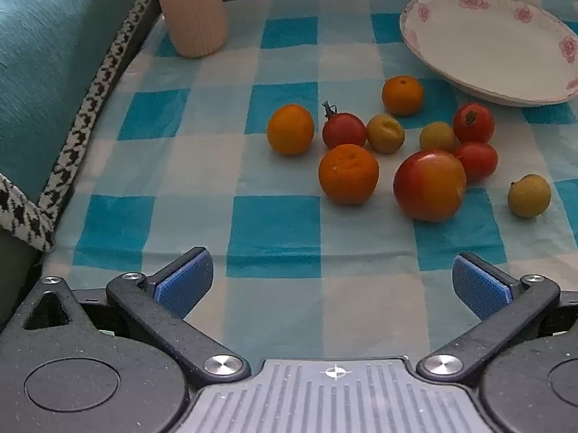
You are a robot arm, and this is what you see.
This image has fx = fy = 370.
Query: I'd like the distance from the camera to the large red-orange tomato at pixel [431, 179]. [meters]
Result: It's 0.200 m away.
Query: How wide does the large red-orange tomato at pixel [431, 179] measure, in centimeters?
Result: Somewhere near 4.2 cm.
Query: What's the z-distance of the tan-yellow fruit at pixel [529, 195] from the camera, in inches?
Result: I'd say 8.2 in.
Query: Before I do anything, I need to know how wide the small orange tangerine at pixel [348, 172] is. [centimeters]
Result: Close to 3.5 cm.
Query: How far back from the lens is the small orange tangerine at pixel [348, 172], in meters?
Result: Looks like 0.213 m.
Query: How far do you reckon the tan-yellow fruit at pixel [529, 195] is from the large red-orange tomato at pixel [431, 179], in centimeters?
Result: Roughly 6.8 cm.
